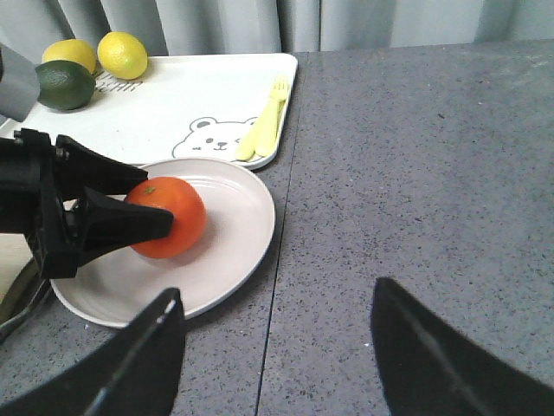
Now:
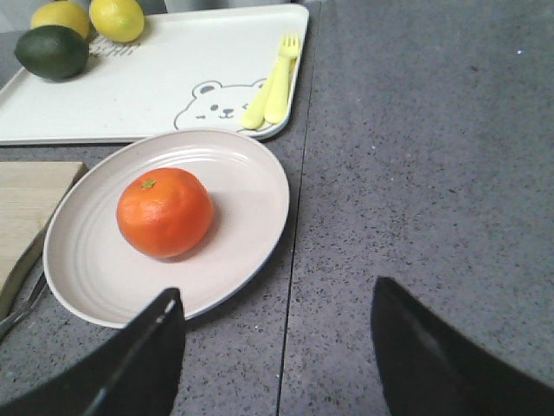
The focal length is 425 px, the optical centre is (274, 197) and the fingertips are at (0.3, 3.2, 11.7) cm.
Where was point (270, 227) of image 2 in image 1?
[257, 244]
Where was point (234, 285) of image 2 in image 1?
[222, 292]
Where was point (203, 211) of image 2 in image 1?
[198, 220]
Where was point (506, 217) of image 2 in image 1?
[464, 243]
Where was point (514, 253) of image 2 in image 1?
[469, 273]
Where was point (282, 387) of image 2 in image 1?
[262, 383]
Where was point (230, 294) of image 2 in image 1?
[219, 300]
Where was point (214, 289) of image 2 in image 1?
[204, 296]
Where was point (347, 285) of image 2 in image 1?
[323, 297]
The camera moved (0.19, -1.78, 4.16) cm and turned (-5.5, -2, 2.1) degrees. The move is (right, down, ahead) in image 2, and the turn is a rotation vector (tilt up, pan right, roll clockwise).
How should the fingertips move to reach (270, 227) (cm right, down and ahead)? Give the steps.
Same point in image 1: (257, 244)
Lens distortion: small
Corrected for the turn = (257, 244) rotated by (5.5, 2, -2.1) degrees = (273, 203)
Disparity in y = 203 − 227 = -24 px
Pixels from centre = 203 − 197 = 6 px
Depth = (focal length × move down − pixels from centre × move ahead) / disparity = (425 × (-1.78) − 6 × 4.16) / (-24) = (-756.5 − 24.96) / (-24) = -781.46 / (-24) = 32.6 cm
Right of the camera = (x − centre x) × depth / focal length = (270 − 274) × 32.6 / 425 = -0.3 cm
Down from the camera = (y − centre y) × depth / focal length = (227 − 197) × 32.6 / 425 = 2.3 cm
From the fingertips = (right, down, depth) − fingertips = (-0.3, 2.3, 32.6) − (0.3, 3.2, 11.7) = (-0.6, -0.9, 20.9) cm
Would closing now pinch that exact spot? no
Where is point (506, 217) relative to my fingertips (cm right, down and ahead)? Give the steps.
Same point in image 1: (464, 243)
Lens distortion: small
Corrected for the turn = (464, 243) rotated by (5.5, 2, -2.1) degrees = (482, 195)
Disparity in x = 482 − 506 = -24 px
Pixels from centre = 482 − 274 = 208 px
Depth = (focal length × move right − pixels from centre × move ahead) / disparity = (425 × 0.19 − 208 × 4.16) / (-24) = (80.75 − 865.28) / (-24) = -784.53 / (-24) = 32.7 cm
Right of the camera ≈ 17.7 cm
Down from the camera ≈ 1.5 cm
From the fingertips = (right, down, depth) − fingertips = (17.7, 1.5, 32.7) − (0.3, 3.2, 11.7) = (17.4, -1.7, 21.0) cm
Would closing now pinch that exact spot? no
